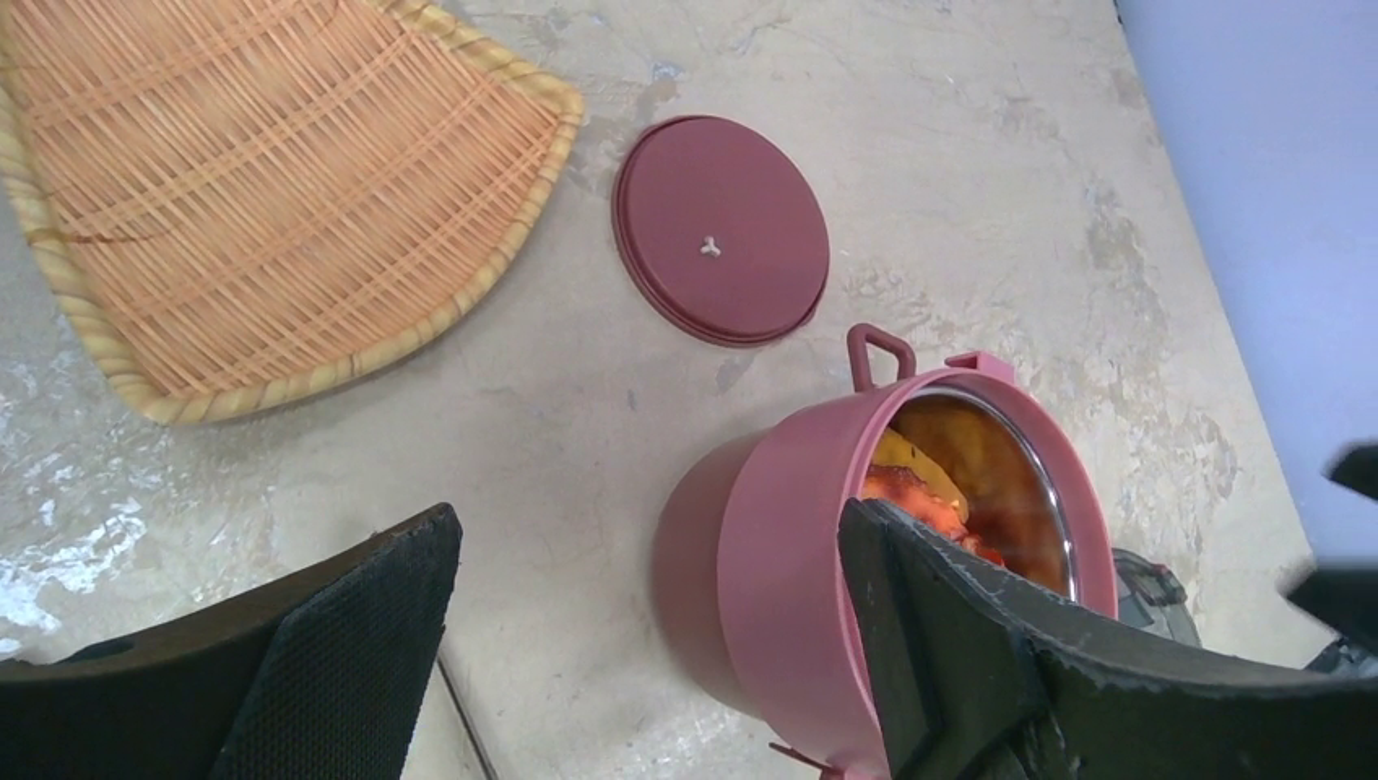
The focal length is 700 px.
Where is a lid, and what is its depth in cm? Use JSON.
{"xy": [720, 231], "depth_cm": 40.7}
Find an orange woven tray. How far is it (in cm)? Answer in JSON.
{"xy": [285, 158], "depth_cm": 30.8}
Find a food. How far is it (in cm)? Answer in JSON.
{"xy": [905, 480], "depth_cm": 27.2}
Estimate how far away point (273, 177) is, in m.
0.305
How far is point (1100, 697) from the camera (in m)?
0.063
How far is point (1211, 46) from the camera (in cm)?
68.9
